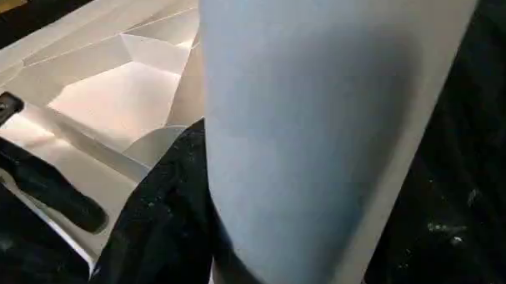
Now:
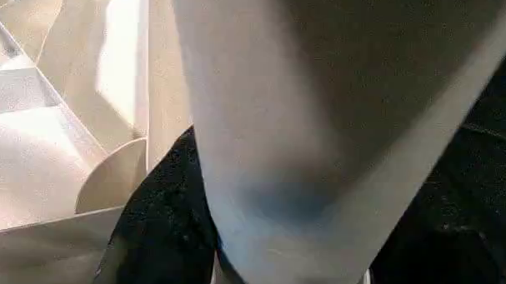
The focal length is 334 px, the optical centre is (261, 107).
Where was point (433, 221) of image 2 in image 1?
on the gripper
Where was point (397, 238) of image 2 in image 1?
on the gripper
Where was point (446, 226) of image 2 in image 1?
on the gripper
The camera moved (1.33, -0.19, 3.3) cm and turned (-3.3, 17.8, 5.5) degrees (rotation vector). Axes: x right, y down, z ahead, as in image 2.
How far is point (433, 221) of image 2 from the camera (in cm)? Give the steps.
In image 1: it moves with the camera, so can't triangulate
Estimated depth ≈ 6.6 cm
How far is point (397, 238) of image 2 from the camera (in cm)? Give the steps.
In image 1: it moves with the camera, so can't triangulate
Estimated depth ≈ 7.1 cm
